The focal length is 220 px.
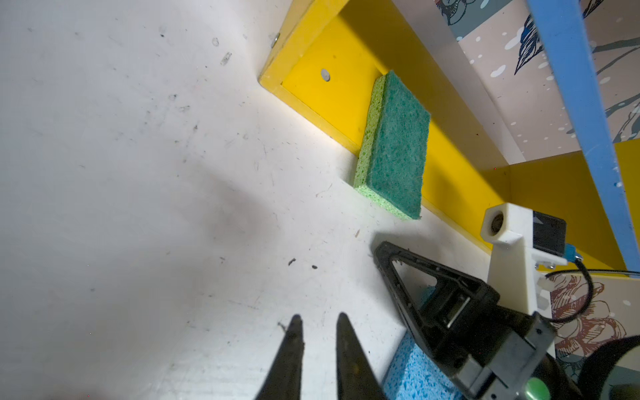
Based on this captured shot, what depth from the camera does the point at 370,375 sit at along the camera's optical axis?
6.5 cm

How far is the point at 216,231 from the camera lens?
131 millimetres

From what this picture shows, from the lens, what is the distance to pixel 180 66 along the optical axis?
5.22 inches

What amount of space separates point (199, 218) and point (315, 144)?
100 millimetres

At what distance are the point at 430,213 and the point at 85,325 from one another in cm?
29.7

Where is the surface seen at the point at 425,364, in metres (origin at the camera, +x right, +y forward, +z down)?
(0.095, 0.200, 0.141)

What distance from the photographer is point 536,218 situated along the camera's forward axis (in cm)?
18.3

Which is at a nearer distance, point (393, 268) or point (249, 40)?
point (249, 40)

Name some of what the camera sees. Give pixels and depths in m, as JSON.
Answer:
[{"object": "dark green sponge", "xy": [394, 145], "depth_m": 0.199}]

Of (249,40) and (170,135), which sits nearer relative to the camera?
(170,135)

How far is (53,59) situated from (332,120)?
155 millimetres

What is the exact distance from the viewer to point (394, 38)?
25.9cm

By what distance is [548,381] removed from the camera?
5.88 inches

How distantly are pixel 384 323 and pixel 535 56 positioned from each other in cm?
58.2

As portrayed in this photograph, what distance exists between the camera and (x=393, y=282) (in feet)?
0.62

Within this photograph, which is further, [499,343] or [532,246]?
[532,246]

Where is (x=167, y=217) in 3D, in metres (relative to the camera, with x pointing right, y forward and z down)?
(-0.080, 0.119, 0.011)

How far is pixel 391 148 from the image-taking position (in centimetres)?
19.6
